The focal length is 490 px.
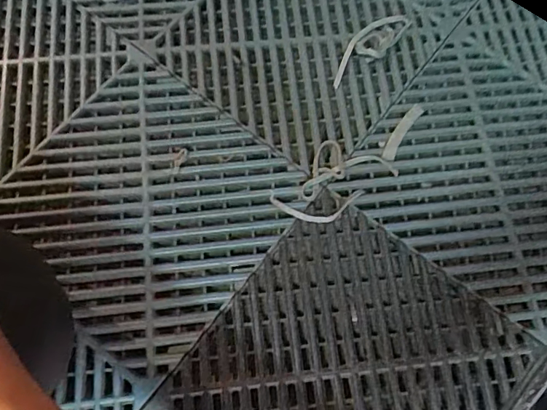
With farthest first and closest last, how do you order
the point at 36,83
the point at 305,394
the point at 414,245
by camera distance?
the point at 36,83 → the point at 414,245 → the point at 305,394

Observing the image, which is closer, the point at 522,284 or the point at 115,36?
the point at 522,284

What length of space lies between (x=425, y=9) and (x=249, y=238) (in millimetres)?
272

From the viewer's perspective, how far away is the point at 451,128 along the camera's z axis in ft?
1.351

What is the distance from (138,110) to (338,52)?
18.1 cm

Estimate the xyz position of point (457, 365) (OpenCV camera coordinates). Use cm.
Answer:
(13.2, 11.5, 34.7)

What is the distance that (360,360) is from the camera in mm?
350

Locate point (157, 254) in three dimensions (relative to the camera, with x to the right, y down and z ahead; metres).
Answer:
(-0.088, 0.038, 0.371)

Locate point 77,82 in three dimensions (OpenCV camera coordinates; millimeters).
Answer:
(-169, -106, 419)

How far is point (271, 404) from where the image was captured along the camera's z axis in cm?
33.8

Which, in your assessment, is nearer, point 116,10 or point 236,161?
point 236,161

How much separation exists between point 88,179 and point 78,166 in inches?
0.55

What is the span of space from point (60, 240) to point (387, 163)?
265 mm

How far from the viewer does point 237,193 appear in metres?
0.390

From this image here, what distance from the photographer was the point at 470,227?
0.383 metres

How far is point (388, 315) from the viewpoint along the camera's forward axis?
36.3 cm

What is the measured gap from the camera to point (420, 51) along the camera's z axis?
0.435 metres

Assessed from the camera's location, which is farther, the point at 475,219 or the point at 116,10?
the point at 116,10

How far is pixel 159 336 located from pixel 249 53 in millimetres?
250

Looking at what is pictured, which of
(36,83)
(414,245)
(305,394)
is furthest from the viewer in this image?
(36,83)

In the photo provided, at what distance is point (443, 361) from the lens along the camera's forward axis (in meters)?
0.347

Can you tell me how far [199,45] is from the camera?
0.431 meters

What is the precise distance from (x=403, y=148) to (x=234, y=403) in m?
0.238
